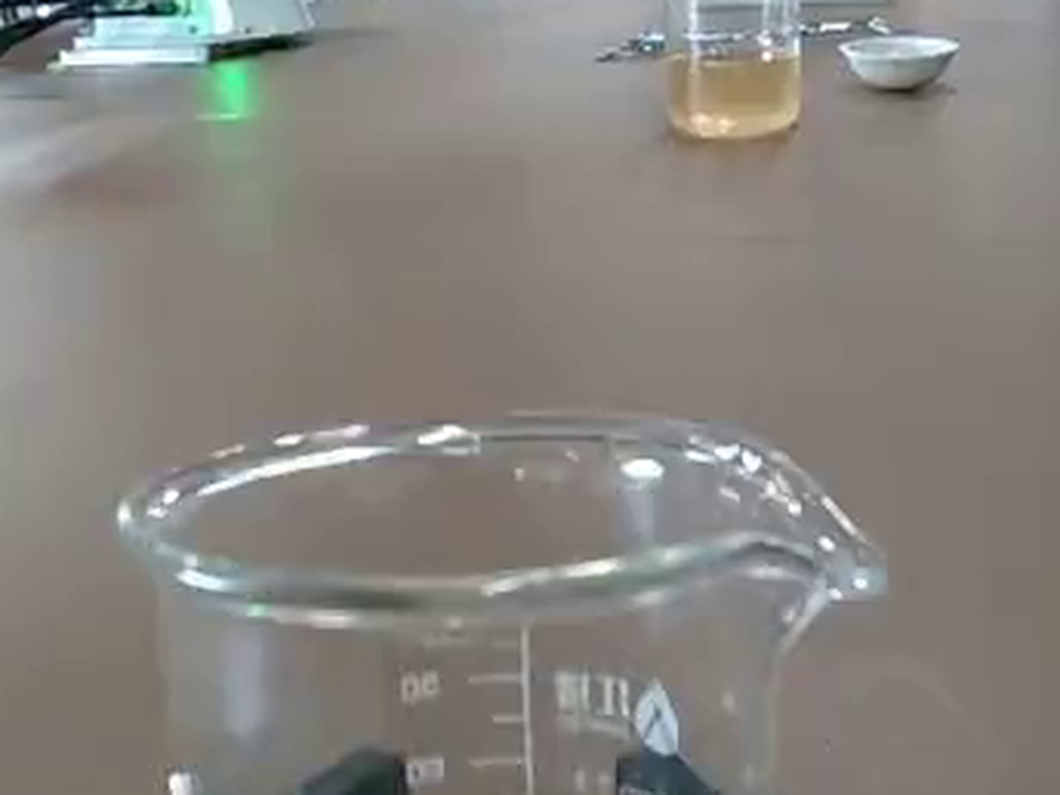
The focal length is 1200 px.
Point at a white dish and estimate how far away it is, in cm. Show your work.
Location: (904, 60)
Endpoints: (848, 63), (947, 63)
Size in pixels = 947 - 848 = 99 px
Physical size ≈ 5.6 cm
Distance = focal length × physical size / size in pixels = 1200 × 5.6 / 99 = 67.9 cm
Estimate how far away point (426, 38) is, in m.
1.150
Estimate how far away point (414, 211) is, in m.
0.513
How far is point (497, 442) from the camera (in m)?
0.254
